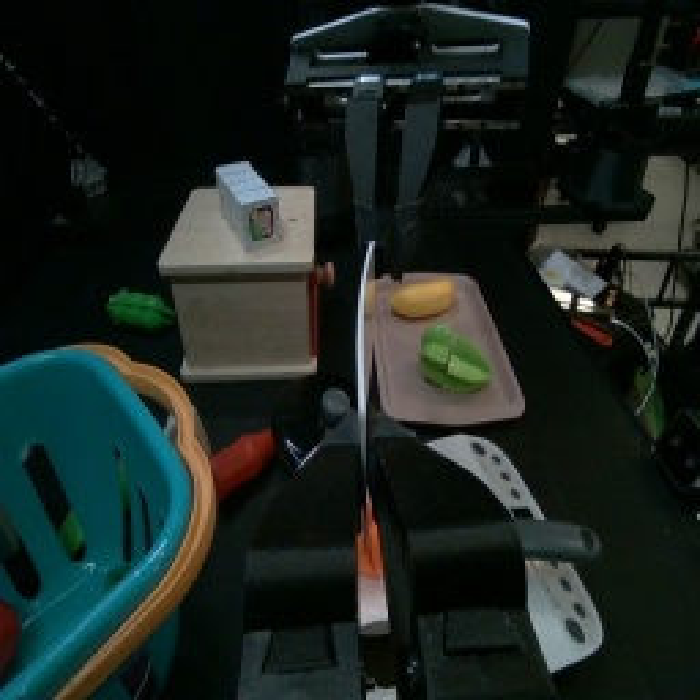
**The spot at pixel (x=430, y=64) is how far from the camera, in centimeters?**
21.0 cm

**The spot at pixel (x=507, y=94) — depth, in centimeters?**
21.1 cm

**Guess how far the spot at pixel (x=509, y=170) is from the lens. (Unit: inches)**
34.6 in

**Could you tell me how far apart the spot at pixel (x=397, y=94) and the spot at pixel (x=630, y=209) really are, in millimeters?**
760 mm

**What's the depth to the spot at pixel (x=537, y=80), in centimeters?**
82.0 cm

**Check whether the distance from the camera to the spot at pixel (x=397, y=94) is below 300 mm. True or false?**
true

